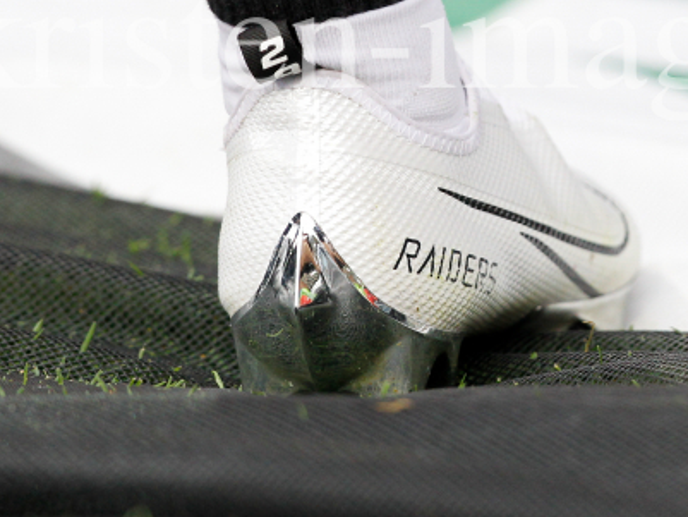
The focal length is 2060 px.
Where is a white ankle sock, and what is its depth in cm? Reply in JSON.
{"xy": [376, 60], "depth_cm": 74.7}
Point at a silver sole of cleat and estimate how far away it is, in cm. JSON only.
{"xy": [330, 327], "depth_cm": 73.0}
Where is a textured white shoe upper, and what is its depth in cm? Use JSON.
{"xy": [416, 188], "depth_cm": 75.0}
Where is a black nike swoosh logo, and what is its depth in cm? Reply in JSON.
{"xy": [541, 225], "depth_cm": 80.8}
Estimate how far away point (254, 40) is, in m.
0.738
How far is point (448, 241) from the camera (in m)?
0.761
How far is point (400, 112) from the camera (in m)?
0.754
